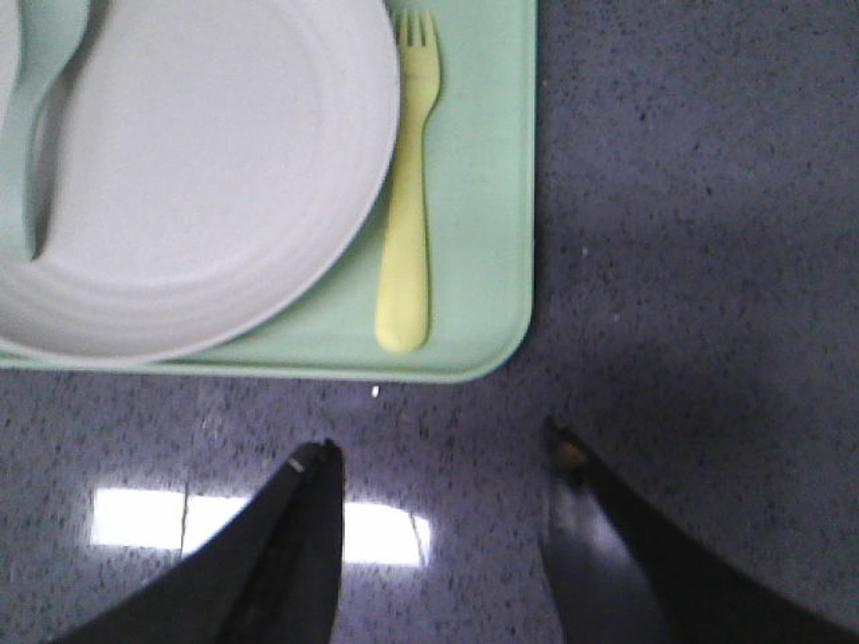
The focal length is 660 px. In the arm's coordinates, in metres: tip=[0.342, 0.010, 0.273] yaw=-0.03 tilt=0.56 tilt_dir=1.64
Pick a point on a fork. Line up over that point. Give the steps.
Fork: at (406, 201)
Going straight down, the gripper lands at: (464, 458)
Offset right in the image ≈ -0.022 m
Offset up in the image ≈ 0.107 m
Image right, in the arm's axes = (cos(yaw), sin(yaw)) = (cos(-0.03), sin(-0.03)) = (1.000, -0.030)
Image up, in the arm's axes = (-sin(yaw), cos(yaw)) = (0.030, 1.000)
Move = offset right × image right + offset up × image up = -0.022 × (1.000, -0.030) + 0.107 × (0.030, 1.000) = (-0.019, 0.108) m
New position = tip + move = (0.342, 0.010) + (-0.019, 0.108) = (0.323, 0.118) m
Distance to move = √((-0.019)² + 0.108²) = 0.110 m
Already lined up (within 0.02 m)? 0.110 ≥ 0.02, so no
